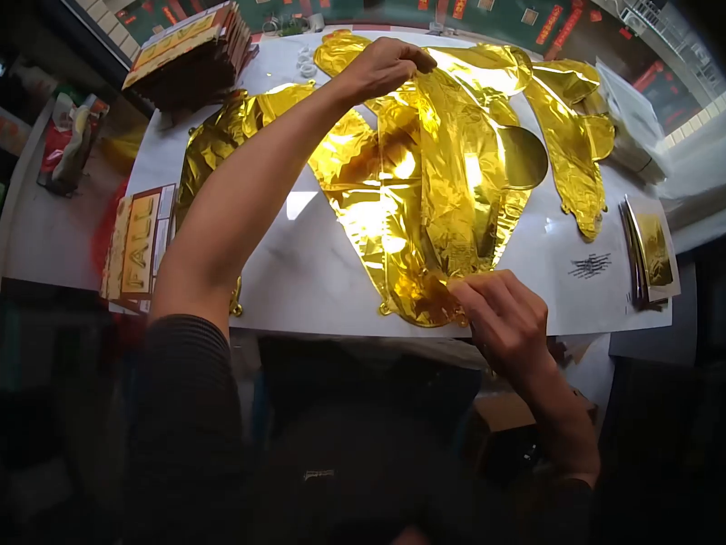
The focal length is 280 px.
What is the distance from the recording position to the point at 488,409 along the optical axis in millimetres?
670

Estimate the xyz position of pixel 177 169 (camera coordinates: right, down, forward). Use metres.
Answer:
(-0.313, -0.182, 0.379)

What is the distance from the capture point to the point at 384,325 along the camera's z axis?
0.345 metres

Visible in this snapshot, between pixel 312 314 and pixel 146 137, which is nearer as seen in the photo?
pixel 312 314

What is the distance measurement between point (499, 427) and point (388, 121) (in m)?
0.734

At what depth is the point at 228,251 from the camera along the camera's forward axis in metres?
0.210

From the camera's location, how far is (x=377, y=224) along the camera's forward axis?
0.362m

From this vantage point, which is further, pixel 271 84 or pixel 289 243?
pixel 271 84

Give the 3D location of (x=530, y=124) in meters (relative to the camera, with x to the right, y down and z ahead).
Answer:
(0.313, -0.279, 0.398)

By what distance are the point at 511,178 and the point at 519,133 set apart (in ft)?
0.217

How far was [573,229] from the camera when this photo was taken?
0.356m

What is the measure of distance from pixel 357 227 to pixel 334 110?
0.509 feet

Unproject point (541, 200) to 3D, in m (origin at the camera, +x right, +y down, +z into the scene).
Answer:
(0.281, -0.117, 0.364)

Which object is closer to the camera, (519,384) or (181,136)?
(519,384)

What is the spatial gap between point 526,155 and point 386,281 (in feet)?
0.850

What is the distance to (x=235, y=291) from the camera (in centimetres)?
35.2

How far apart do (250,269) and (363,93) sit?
263mm

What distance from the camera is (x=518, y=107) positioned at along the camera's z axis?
1.362ft

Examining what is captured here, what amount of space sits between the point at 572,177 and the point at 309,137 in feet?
1.431

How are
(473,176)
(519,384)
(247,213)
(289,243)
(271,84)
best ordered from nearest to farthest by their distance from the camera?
(247,213), (519,384), (473,176), (289,243), (271,84)

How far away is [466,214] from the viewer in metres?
0.307

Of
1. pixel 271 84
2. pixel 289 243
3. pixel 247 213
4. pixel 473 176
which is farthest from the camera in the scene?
pixel 271 84

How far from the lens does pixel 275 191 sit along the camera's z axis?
24.1 centimetres
